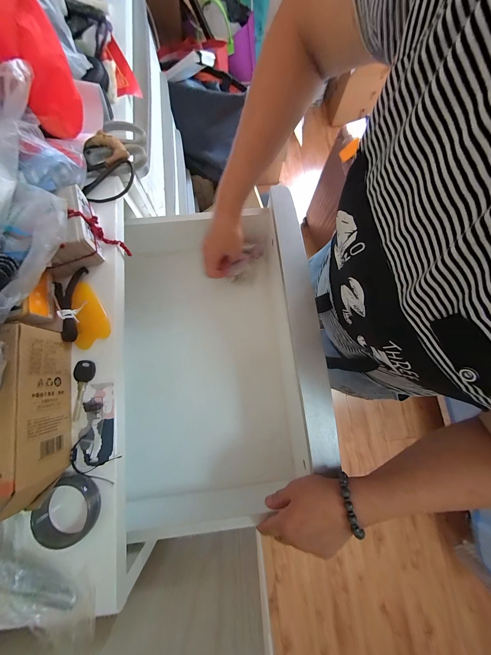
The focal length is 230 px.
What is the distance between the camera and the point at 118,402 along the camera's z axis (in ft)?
1.01

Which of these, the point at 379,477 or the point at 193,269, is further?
the point at 193,269

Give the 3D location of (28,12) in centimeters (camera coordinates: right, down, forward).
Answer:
(-21.4, -31.1, 23.2)

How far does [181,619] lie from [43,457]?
25.7 centimetres

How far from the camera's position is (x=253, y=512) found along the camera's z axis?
347mm

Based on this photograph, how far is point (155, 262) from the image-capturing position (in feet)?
1.68

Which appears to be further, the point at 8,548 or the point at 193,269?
the point at 193,269

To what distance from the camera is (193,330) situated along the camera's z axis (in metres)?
0.59

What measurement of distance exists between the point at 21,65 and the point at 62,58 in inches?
1.76

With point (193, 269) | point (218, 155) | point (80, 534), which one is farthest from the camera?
point (218, 155)

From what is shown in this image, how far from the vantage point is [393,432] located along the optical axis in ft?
4.20

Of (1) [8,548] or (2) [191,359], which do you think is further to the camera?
(2) [191,359]

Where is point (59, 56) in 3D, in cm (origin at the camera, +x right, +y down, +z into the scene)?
(-20.5, -29.8, 25.7)

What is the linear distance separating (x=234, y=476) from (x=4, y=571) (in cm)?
30.8

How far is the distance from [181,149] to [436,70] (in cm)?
95.9

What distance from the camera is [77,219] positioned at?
30.0 cm

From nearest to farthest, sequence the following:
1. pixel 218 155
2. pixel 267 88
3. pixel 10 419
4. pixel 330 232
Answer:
pixel 10 419 → pixel 267 88 → pixel 218 155 → pixel 330 232

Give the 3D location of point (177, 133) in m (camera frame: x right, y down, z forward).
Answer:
(-0.253, -0.718, 0.870)

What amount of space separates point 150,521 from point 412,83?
550 mm

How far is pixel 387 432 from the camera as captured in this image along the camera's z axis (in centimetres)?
127.7

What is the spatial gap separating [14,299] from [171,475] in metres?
0.36

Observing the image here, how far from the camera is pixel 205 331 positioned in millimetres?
597

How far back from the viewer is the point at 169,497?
0.39 m
